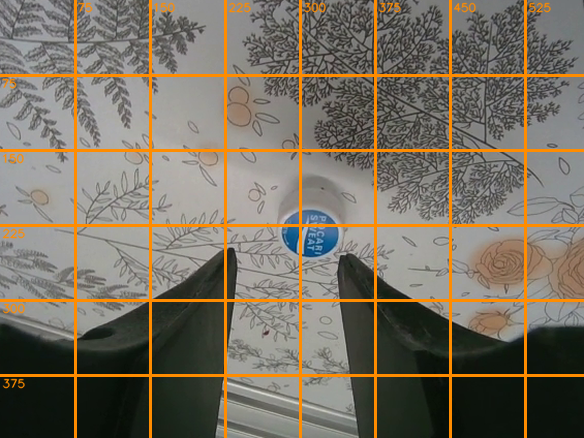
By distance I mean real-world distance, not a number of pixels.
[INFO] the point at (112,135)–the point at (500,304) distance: 202 mm
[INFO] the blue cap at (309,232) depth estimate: 175 mm
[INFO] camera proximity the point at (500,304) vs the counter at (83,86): The counter at (83,86)
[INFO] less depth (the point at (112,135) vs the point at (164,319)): The point at (164,319)
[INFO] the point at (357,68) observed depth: 153 mm
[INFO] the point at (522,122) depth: 158 mm
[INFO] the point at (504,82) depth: 151 mm
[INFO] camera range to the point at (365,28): 146 mm
